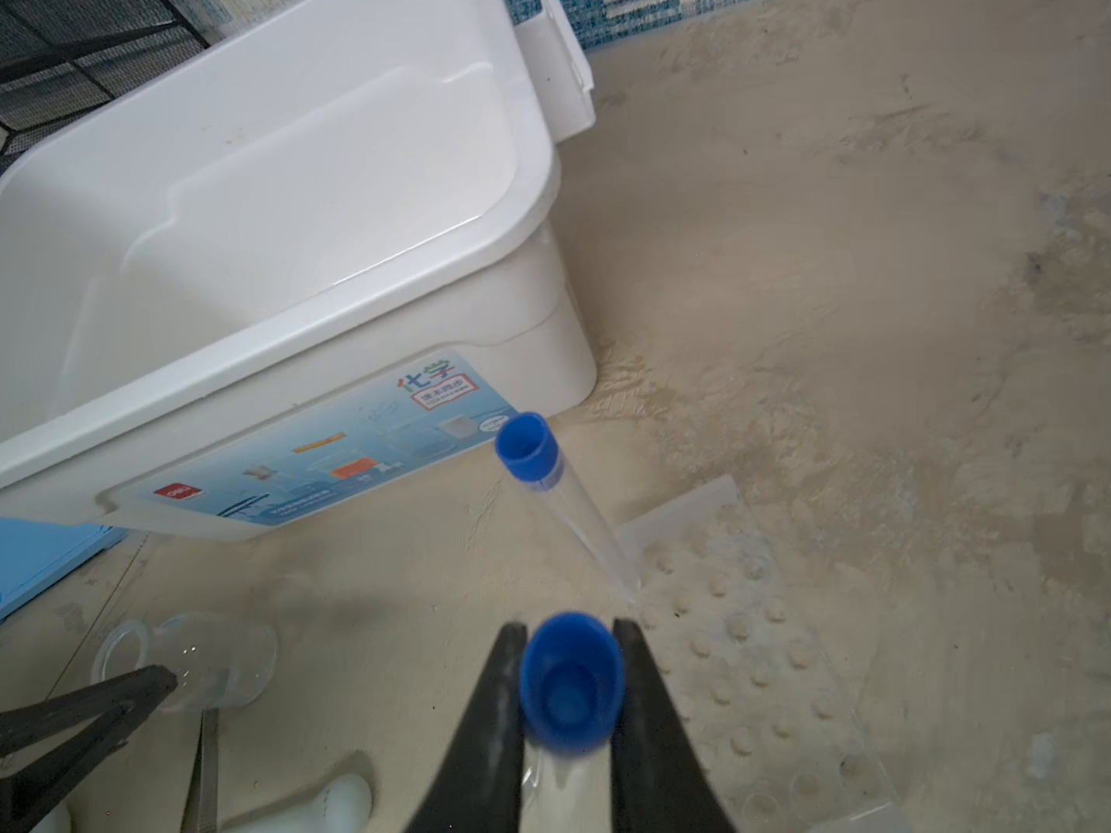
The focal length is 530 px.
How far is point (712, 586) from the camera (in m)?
0.261
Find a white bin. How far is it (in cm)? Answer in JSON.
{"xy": [326, 227], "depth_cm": 40.0}
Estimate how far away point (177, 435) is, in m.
0.224
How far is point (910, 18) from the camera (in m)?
0.388
